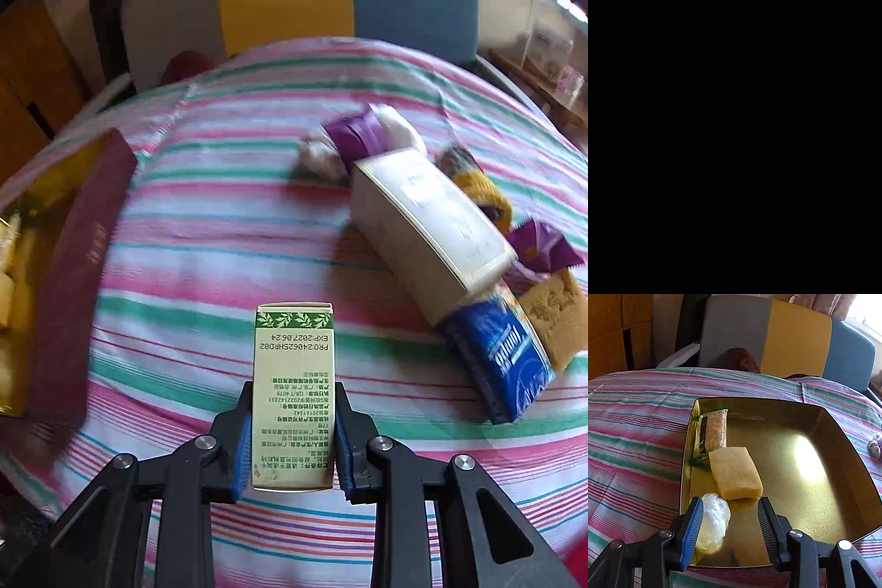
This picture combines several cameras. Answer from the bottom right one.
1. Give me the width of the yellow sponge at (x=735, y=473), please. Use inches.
2
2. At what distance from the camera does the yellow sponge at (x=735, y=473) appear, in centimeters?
21
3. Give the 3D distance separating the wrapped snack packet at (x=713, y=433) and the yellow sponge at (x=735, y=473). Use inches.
3
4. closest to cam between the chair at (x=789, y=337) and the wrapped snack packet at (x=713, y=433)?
wrapped snack packet
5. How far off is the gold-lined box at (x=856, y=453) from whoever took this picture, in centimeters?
24
